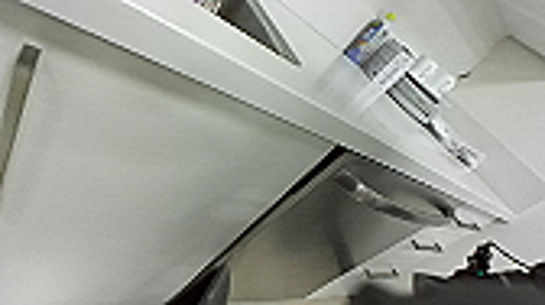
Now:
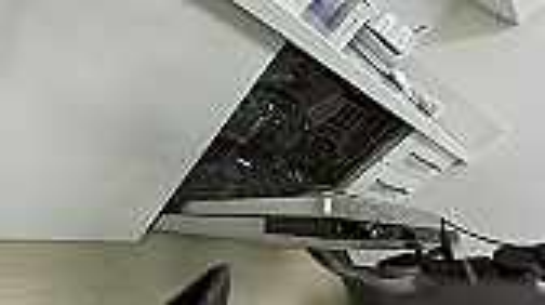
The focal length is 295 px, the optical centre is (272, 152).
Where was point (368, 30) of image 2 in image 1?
[408, 79]
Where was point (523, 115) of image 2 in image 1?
out of view
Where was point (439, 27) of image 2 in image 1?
[480, 69]
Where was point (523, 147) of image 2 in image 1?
out of view
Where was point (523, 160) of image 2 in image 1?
out of view
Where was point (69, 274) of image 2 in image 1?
out of view
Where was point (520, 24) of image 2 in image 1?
out of view
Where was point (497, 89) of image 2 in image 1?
out of view
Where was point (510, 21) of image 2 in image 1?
out of view
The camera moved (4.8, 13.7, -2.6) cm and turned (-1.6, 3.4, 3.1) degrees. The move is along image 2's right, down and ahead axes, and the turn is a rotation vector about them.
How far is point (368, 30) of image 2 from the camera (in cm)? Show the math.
Match in image 1: (408, 79)
Lens distortion: small
Without the rotation = (408, 79) rotated by (1.6, -3.4, -3.1) degrees = (384, 65)
Shift in y = 65 − 30 = 35 px
Pixels from centre = 65 − 152 = -87 px
Depth = (focal length × move down − pixels from centre × move ahead) ÷ shift = (295 × 13.7 − (-87) × (-2.6)) ÷ 35 = (4041.5 − 226.2) ÷ 35 = 3815.3 ÷ 35 = 109.0 cm
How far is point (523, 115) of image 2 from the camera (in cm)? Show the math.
Match in image 1: out of view, so can't triangulate
Depth ≈ 112.4 cm
